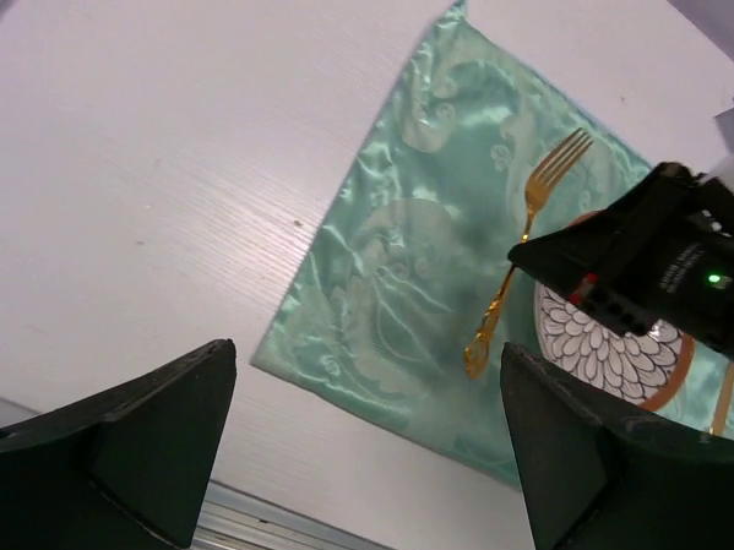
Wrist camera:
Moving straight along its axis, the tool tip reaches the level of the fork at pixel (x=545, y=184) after 224 millimeters.
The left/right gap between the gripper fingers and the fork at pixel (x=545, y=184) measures 131 millimeters to the right.
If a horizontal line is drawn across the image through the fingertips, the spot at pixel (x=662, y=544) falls below it.
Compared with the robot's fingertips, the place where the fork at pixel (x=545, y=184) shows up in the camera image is higher.
